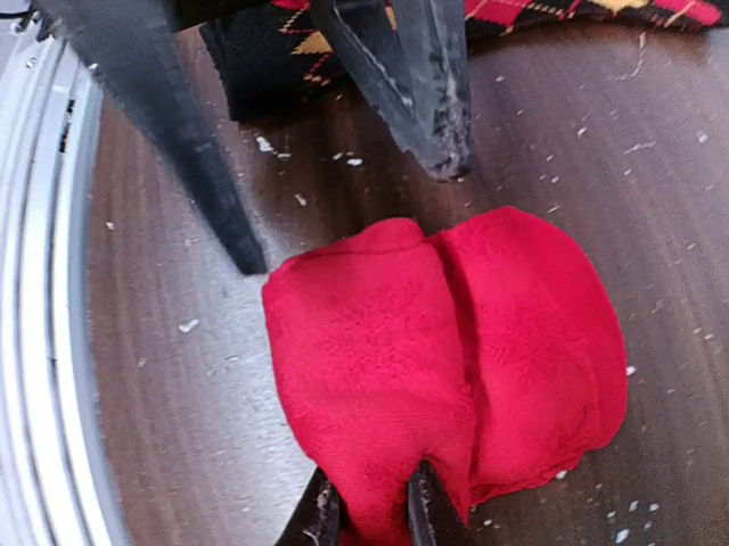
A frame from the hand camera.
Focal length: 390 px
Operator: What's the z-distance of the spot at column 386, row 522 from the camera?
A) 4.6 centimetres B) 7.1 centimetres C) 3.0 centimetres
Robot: B
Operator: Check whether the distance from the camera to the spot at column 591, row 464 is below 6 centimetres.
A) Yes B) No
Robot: B
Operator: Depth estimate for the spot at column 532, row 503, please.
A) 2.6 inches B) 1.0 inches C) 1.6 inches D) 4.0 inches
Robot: D
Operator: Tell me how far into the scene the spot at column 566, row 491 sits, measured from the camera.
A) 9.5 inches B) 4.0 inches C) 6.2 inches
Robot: B
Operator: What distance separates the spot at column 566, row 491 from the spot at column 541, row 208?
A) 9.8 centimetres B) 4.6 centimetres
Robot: A
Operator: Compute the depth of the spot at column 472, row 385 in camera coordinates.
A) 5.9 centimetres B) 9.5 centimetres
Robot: B
